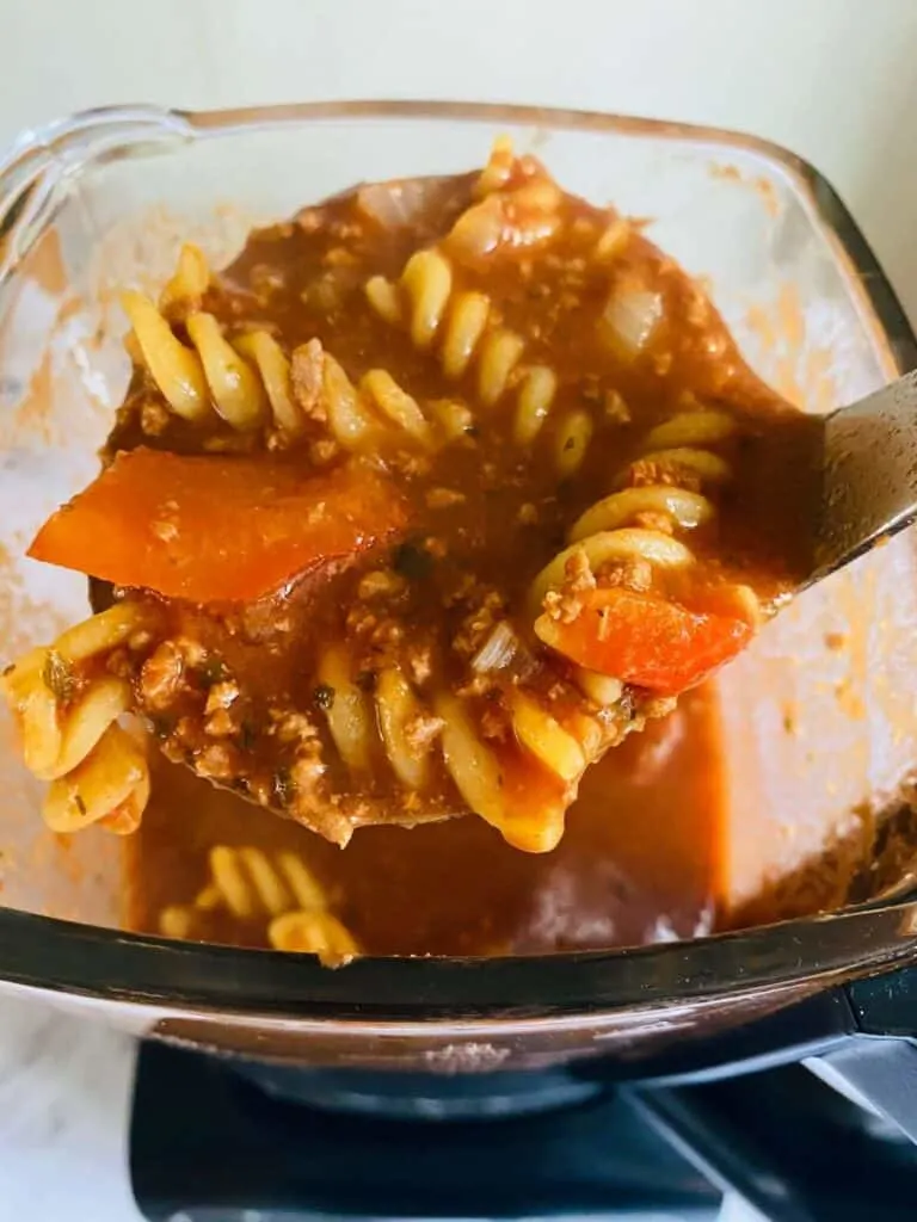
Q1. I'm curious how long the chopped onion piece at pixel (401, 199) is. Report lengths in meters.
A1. 0.013 m

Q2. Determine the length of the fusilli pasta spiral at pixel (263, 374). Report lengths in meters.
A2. 0.043 m

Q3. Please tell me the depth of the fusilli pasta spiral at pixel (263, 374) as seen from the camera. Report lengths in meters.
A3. 0.254 m

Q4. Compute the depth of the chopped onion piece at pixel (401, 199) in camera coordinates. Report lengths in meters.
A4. 0.281 m

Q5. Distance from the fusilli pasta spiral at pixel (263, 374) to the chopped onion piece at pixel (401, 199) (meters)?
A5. 0.041 m

